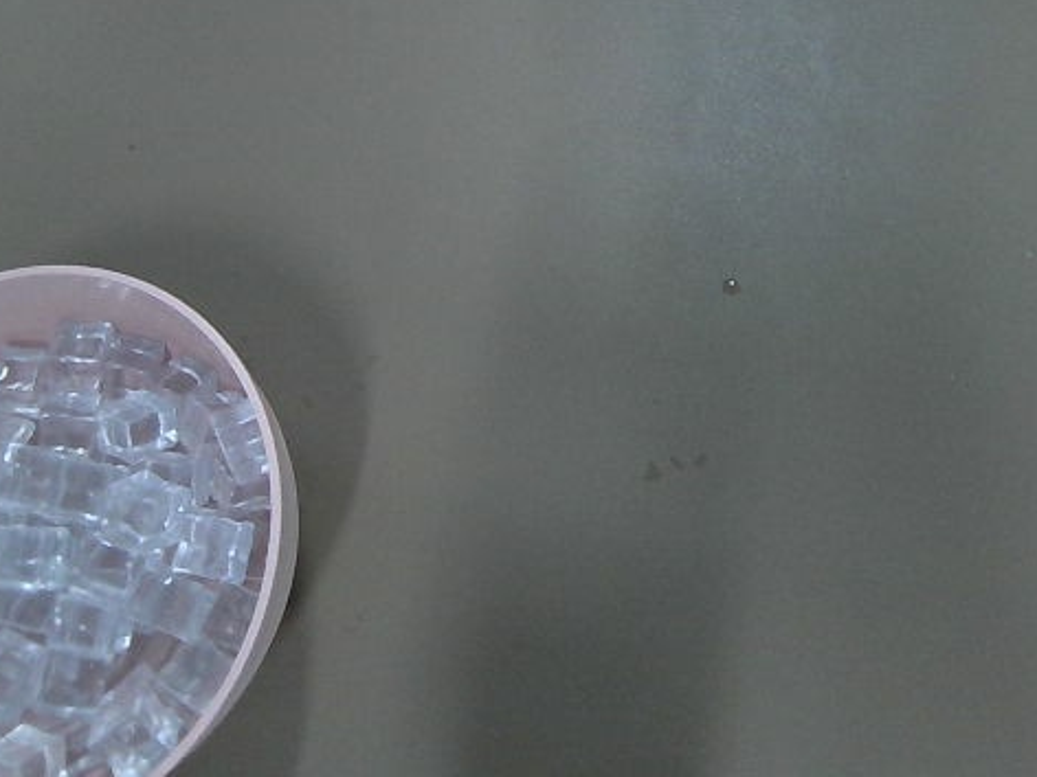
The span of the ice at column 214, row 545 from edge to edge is 0.027 m.
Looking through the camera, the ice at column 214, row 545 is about 0.383 m away.
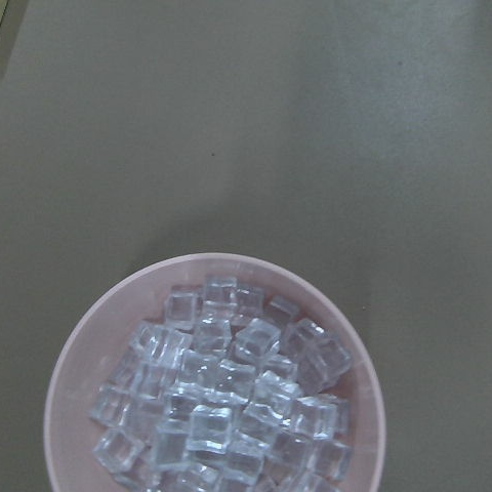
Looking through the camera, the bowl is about 0.308 m away.
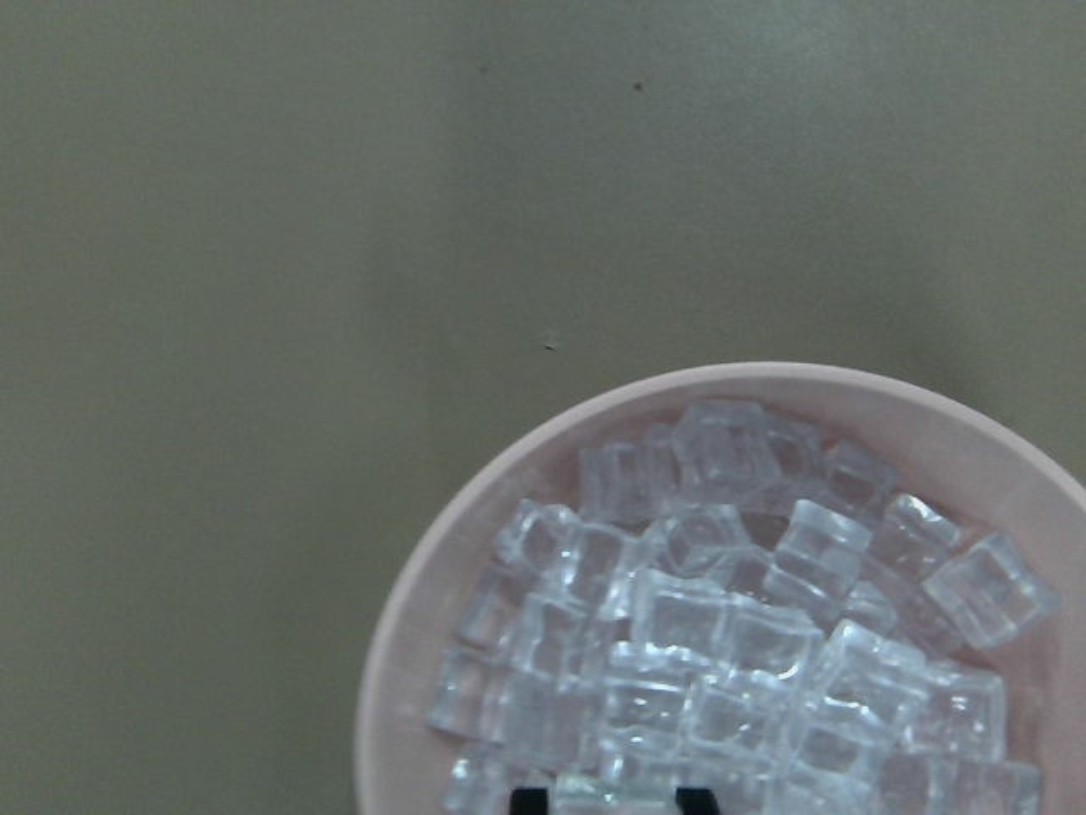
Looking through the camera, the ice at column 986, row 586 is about 0.221 m away.
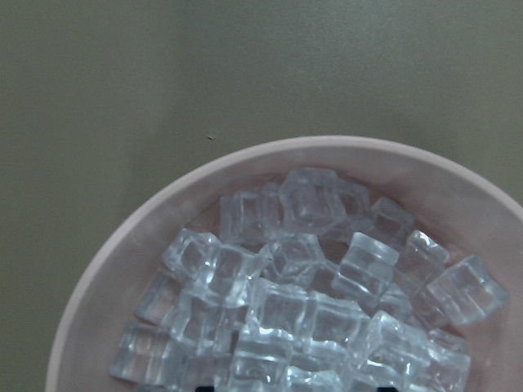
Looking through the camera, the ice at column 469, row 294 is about 0.173 m away.
